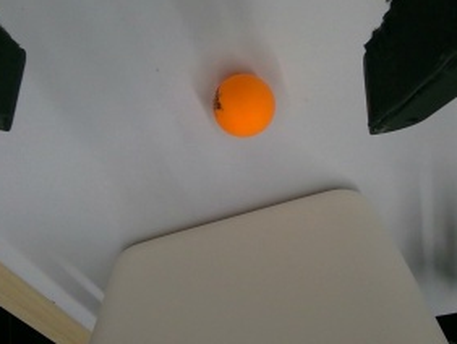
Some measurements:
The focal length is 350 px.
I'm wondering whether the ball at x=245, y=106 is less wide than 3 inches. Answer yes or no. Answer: yes
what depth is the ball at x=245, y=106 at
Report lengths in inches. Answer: around 8.3 inches
